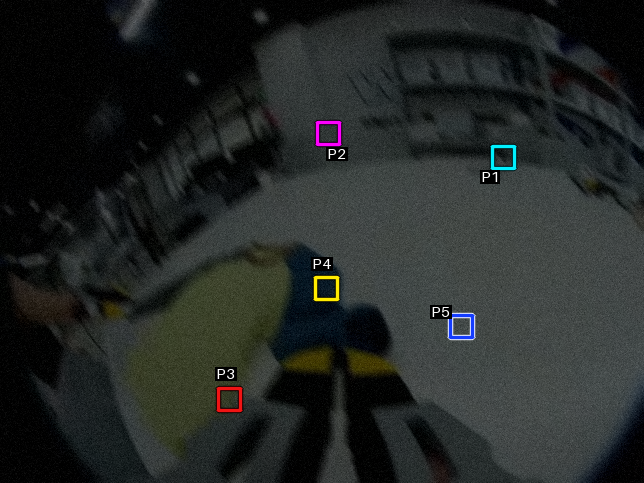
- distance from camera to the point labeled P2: 230 cm
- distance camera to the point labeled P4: 30 cm
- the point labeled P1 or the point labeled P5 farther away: The point labeled P1
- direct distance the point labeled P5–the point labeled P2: 260 cm
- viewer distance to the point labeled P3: 18 cm
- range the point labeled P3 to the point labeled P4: 20 cm
